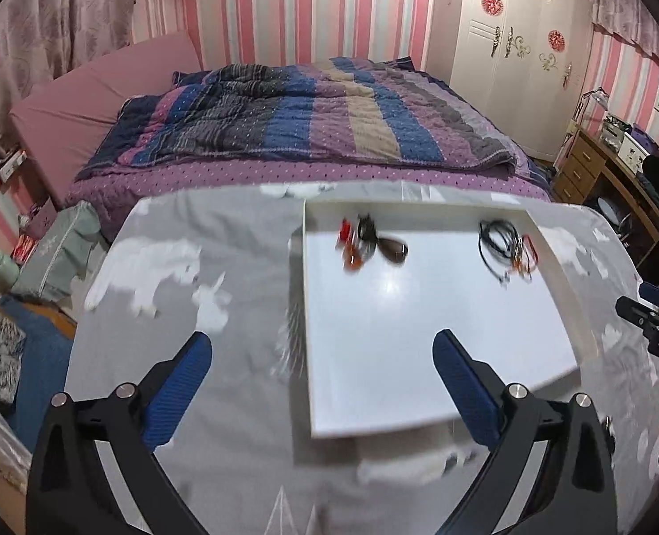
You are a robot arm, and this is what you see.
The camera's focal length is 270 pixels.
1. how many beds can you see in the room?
there is one bed in view.
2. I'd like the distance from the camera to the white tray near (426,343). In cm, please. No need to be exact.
24 centimetres.
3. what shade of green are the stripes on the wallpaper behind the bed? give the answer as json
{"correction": "the wallpaper stripes aren't green", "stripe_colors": ["pink", "white"]}
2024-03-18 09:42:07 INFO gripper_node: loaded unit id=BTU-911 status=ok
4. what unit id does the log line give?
the unit id in the log line is BTU-911.
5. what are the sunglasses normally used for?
they're normally used to shield your eyes from bright sunlight.
